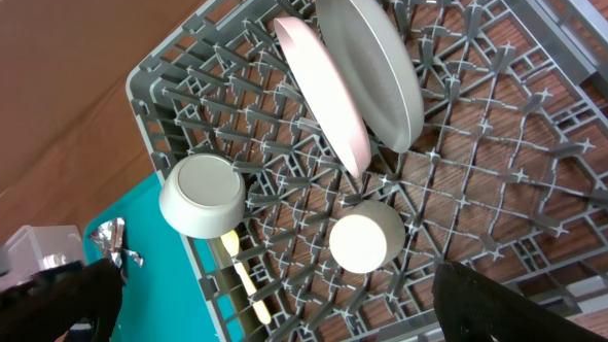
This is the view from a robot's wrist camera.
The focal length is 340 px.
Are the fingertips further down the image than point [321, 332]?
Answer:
No.
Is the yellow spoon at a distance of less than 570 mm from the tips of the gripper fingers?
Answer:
Yes.
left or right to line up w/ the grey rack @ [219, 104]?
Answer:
left
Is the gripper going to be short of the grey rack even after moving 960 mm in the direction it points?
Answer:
No.
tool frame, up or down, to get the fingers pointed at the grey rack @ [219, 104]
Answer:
Down.
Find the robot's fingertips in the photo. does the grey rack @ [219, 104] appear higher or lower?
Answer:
Higher.
